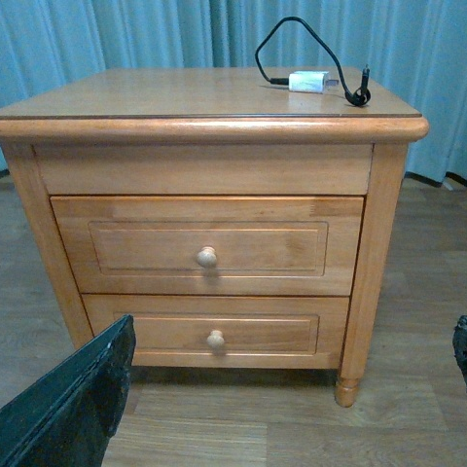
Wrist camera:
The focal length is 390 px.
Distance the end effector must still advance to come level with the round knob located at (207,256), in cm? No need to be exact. 32 centimetres
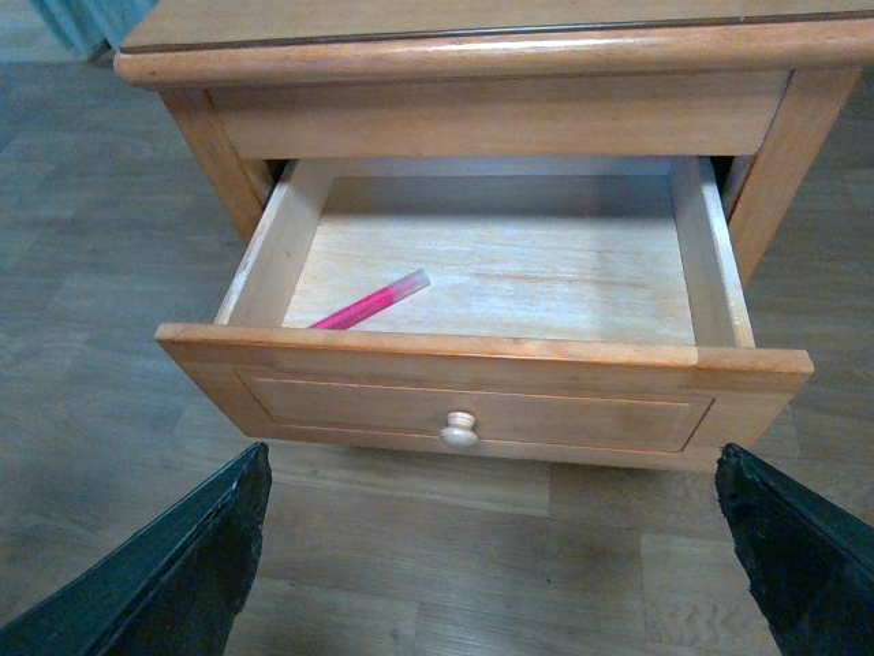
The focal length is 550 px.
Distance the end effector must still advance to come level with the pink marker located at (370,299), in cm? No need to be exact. 33 centimetres
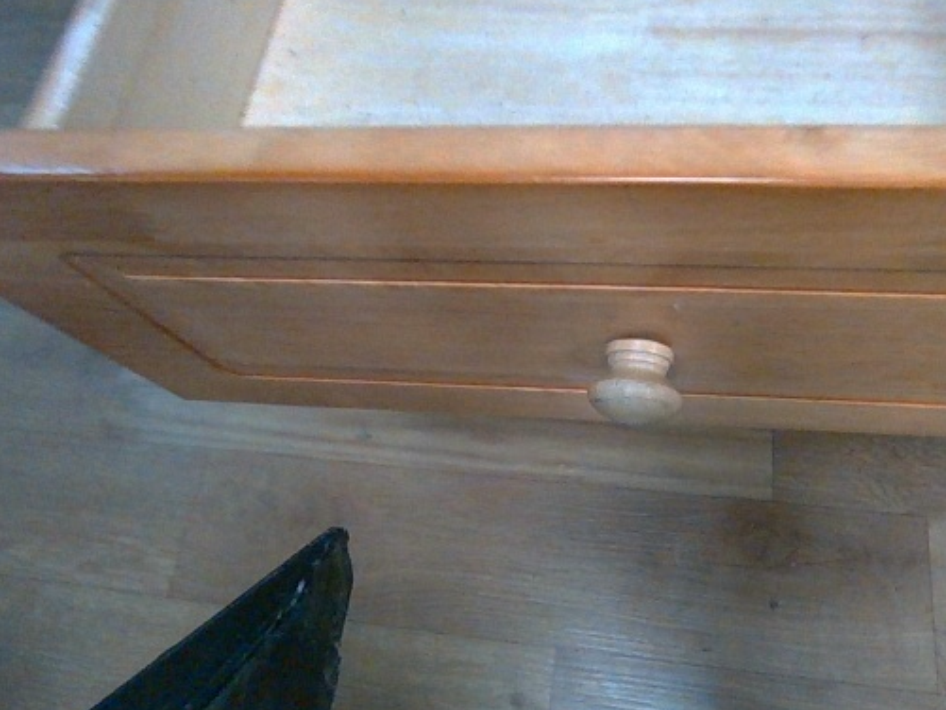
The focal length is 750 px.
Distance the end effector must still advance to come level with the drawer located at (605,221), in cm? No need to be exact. 7 centimetres
